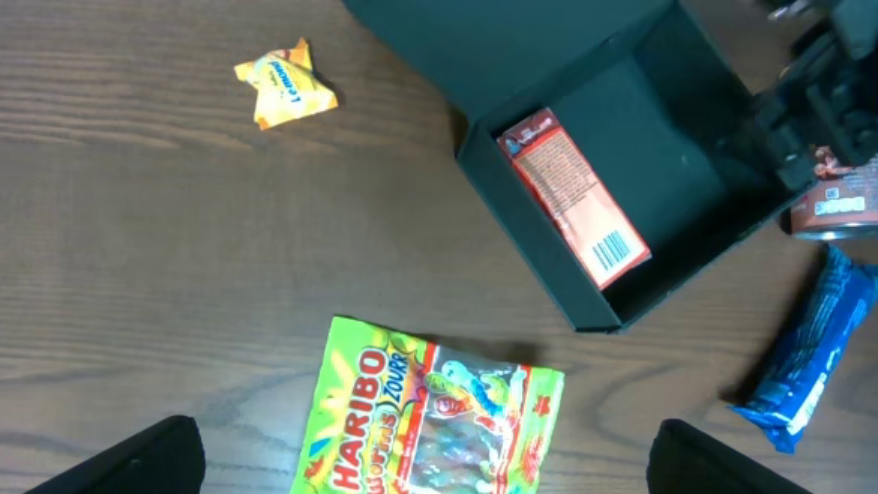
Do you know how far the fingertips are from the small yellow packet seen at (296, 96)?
34.6 cm, roughly.
